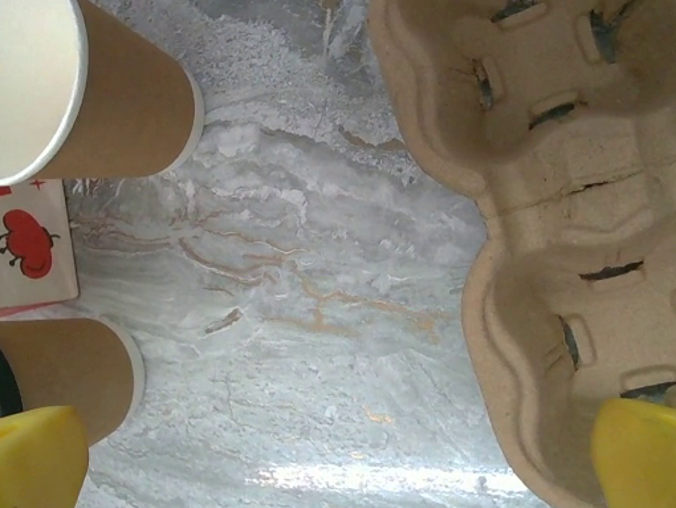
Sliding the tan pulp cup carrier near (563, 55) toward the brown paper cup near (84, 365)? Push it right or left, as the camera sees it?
left

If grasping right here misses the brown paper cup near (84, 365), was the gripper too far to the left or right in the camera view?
right

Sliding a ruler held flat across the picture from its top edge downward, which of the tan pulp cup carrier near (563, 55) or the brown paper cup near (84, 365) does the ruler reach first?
the tan pulp cup carrier

